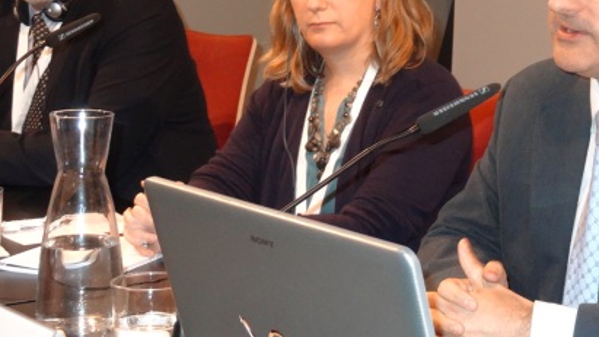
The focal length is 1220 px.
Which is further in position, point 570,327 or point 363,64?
point 363,64

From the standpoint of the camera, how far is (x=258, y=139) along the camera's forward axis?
2592 mm

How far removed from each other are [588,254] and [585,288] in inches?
1.9

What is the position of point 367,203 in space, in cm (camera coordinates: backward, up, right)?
(-222, -6, 12)

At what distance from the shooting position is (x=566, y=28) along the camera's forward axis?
1739 millimetres

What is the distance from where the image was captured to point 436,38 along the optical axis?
2.53m

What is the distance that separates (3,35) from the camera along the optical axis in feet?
10.6

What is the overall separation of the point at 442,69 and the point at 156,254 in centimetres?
77

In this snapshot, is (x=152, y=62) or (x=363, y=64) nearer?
(x=363, y=64)

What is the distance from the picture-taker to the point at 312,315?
3.54 ft

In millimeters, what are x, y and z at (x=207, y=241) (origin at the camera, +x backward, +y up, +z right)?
(-1188, -70, -88)

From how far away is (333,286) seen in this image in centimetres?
104

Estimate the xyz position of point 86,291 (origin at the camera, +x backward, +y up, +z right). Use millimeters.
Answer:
(-1613, -157, -274)

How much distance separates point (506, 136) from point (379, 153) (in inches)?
17.0

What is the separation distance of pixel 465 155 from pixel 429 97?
0.13m

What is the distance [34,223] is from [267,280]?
1.23 m

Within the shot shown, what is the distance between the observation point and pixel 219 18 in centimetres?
526

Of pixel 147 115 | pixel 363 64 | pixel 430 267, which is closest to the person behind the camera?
pixel 430 267

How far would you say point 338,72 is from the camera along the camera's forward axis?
8.15ft

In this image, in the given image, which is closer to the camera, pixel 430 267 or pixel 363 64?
pixel 430 267

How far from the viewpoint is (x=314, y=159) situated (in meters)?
2.46

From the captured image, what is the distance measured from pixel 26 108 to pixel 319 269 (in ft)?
7.02

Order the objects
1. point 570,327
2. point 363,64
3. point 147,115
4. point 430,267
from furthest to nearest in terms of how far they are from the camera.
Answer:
point 147,115
point 363,64
point 430,267
point 570,327
